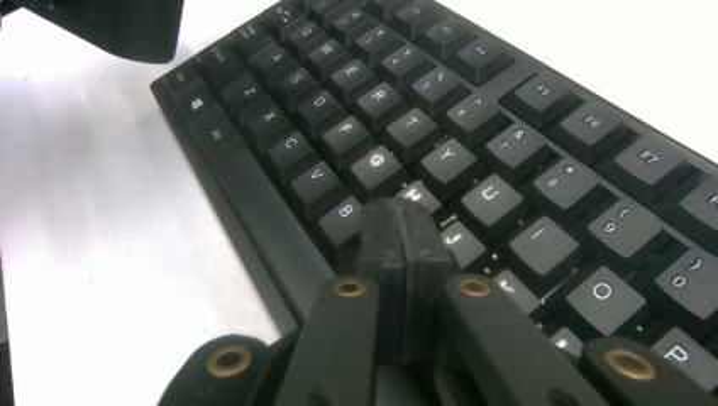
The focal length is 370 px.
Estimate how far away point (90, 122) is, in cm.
19.7
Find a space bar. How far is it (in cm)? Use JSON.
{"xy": [292, 259], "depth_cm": 11.6}
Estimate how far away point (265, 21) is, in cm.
18.0
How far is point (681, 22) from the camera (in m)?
0.156
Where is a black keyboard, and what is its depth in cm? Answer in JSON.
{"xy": [354, 102], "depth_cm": 14.2}
